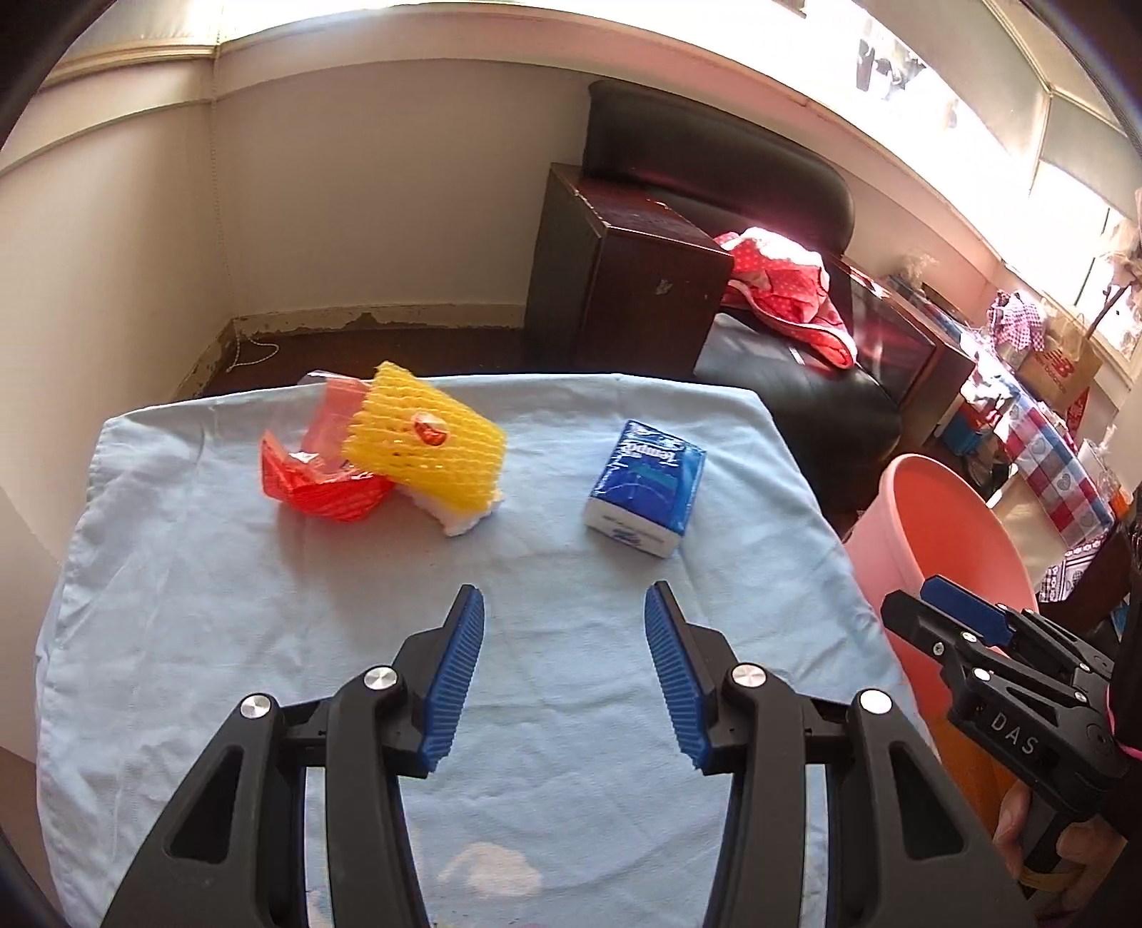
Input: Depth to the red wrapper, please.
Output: roughly 7.2 inches
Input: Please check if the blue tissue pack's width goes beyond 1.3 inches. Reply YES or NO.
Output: YES
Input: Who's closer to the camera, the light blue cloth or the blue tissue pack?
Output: the light blue cloth
